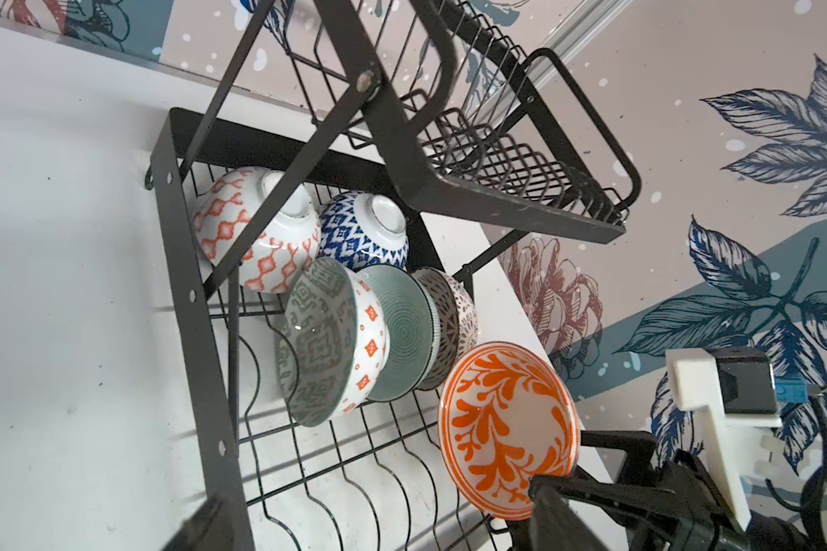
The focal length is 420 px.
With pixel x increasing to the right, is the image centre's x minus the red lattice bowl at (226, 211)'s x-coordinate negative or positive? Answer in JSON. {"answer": "positive"}
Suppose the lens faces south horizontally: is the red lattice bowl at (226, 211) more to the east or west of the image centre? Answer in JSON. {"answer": "east"}
